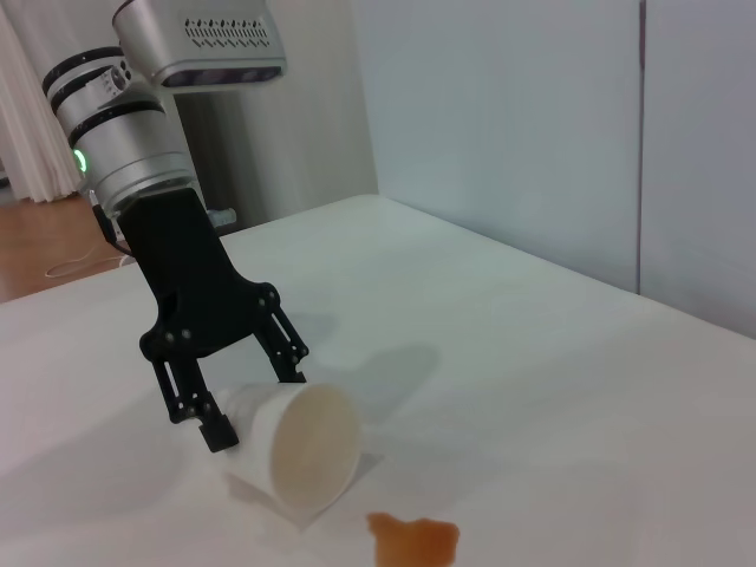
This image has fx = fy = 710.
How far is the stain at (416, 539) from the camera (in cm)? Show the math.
Actual span ≈ 4.5 cm
Endpoints: (375, 539), (457, 539)
Span in pixels = 457 - 375 = 82 px
Distance from the camera = focal length * actual span / span in pixels = 710 * 4.5 / 82 = 39.0 cm
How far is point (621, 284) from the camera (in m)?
0.634
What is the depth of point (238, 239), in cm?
86.6
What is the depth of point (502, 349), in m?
0.556
